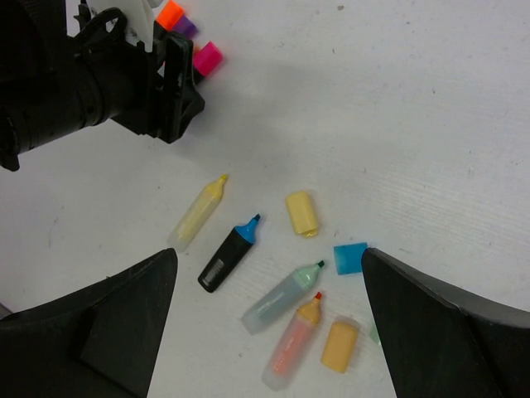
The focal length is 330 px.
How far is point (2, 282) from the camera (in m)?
0.487
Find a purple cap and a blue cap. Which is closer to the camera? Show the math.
Purple cap: pixel (188, 25), depth: about 38.8 cm
Blue cap: pixel (349, 254), depth: about 29.6 cm
Depths: 29.6 < 38.8
Answer: blue cap
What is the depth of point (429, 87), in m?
0.296
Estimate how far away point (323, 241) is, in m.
0.316
